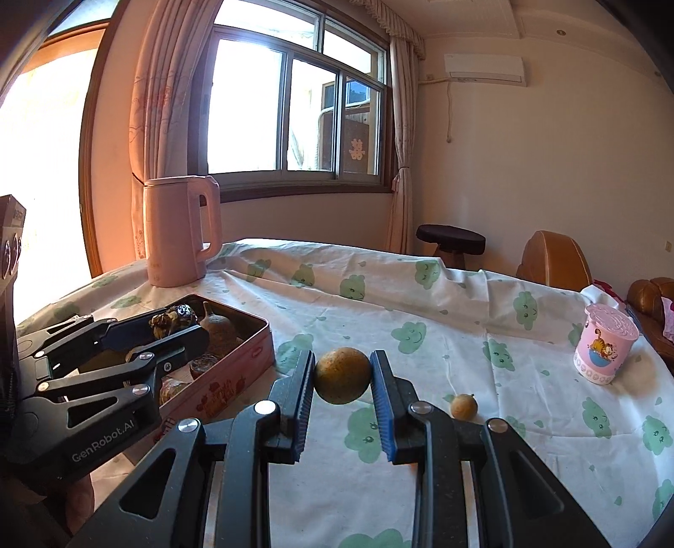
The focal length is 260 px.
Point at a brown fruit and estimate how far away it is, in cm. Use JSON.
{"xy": [342, 373], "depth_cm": 10.3}
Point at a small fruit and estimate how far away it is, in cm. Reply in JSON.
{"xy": [464, 406], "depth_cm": 19.3}
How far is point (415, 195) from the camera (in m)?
2.416
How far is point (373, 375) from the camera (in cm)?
10.6
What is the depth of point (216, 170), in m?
1.159
